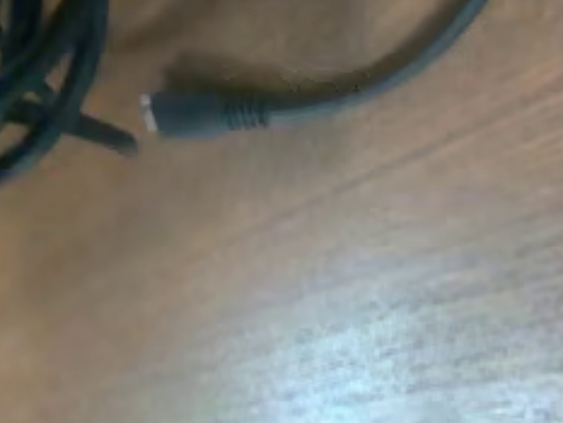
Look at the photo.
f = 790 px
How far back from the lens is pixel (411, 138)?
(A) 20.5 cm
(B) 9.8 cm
(A)
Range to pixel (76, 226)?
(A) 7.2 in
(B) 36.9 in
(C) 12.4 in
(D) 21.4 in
(C)
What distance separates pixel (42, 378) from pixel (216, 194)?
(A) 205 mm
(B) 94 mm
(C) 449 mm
(A)
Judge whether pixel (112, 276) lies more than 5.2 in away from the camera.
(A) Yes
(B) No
(A)
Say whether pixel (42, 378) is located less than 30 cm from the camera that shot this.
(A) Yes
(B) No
(B)
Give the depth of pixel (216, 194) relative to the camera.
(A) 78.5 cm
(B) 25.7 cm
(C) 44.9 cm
(B)
